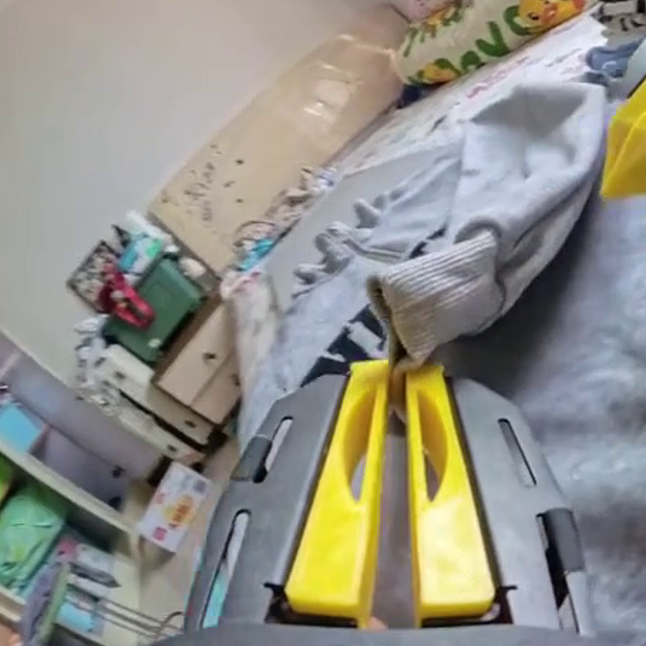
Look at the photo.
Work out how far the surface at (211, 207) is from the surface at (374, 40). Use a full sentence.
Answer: The distance separating the surface at (211, 207) and the surface at (374, 40) is roughly 2.40 m.
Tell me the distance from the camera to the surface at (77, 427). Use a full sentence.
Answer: The surface at (77, 427) appears at a camera distance of 3.73 m.
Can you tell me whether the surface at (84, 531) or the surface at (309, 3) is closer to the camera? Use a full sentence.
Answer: Comparing the surface at (84, 531) with the surface at (309, 3), the nearer to the camera is the surface at (84, 531).
